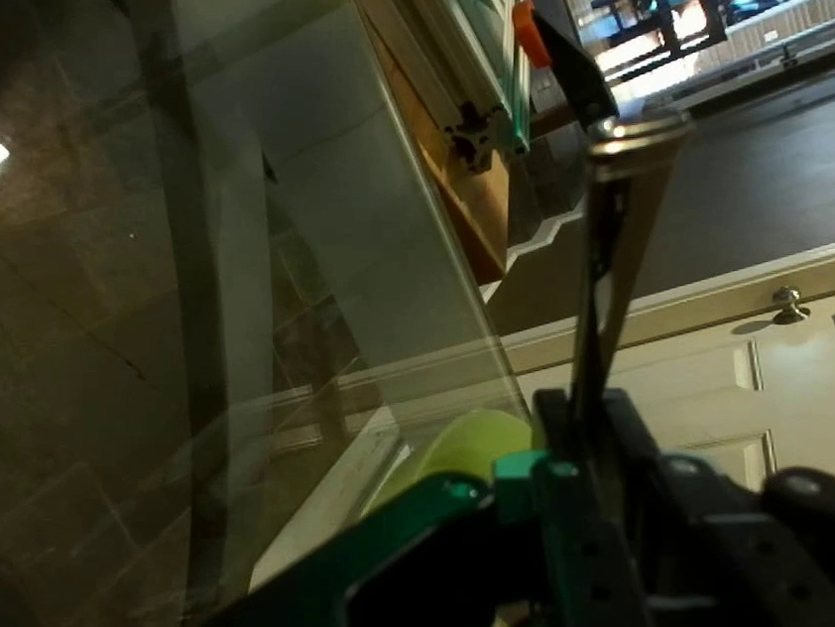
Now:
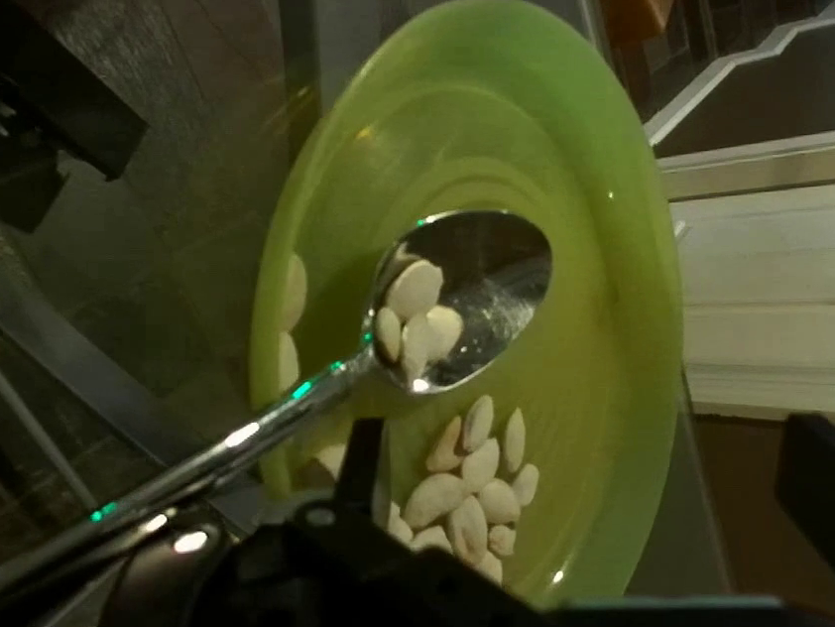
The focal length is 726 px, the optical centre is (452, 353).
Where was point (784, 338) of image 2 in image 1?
hidden
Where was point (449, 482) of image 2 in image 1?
out of view
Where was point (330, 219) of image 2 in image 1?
hidden
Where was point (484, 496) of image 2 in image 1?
out of view
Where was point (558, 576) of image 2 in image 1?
out of view
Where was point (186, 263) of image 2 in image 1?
[7, 533]
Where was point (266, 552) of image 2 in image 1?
on the gripper
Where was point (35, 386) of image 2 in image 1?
out of view
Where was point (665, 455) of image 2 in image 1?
out of view
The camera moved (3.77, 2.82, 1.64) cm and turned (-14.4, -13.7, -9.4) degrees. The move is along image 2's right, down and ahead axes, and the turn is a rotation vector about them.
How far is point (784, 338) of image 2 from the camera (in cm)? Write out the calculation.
In image 1: hidden, so can't triangulate
Depth ≈ 101.7 cm
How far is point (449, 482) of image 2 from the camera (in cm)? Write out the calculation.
In image 1: out of view, so can't triangulate
Depth ≈ 18.9 cm
